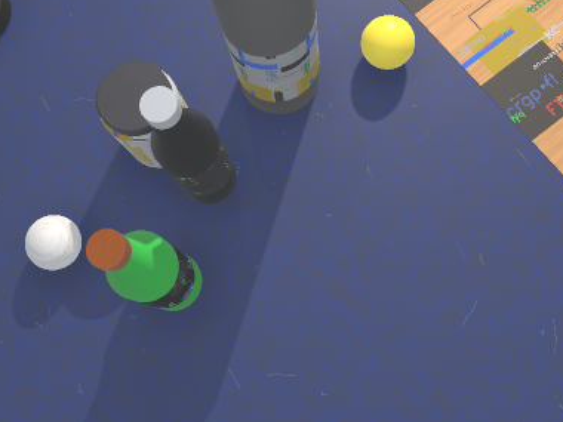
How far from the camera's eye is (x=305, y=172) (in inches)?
30.11

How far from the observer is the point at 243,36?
1.947ft

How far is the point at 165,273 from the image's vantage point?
1.984 feet

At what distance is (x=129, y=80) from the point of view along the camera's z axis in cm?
66.8

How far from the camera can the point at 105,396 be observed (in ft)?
2.407

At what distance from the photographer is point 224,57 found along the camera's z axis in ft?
2.620

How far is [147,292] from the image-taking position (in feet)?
1.976

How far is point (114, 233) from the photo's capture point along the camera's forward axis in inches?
20.78

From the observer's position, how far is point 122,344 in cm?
74.3
